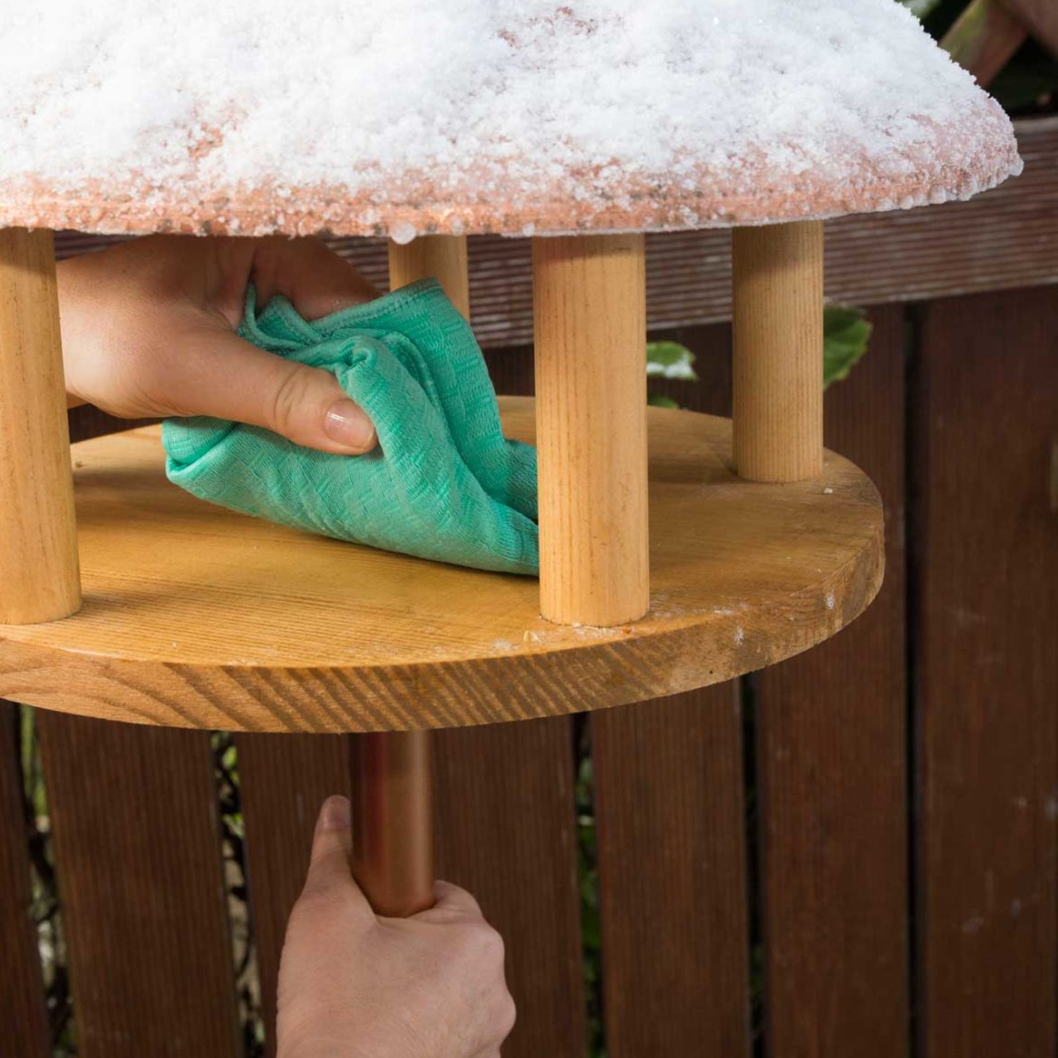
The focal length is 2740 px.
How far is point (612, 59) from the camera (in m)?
0.769
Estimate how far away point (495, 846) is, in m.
1.396
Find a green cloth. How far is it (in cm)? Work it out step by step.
Location: (415, 427)
Opposite edges: (170, 419), (535, 476)
Apparent size = √((535 - 170)² + (476 - 419)²) = 369 px
True size ≈ 11.9 cm
Distance from the camera = focal length · true size / apparent size = 2740 · 11.9 / 369 = 88.4 cm
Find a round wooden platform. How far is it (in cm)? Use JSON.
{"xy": [381, 608], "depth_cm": 85.4}
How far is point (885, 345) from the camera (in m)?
1.380
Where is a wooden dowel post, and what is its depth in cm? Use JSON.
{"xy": [12, 426], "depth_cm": 83.9}
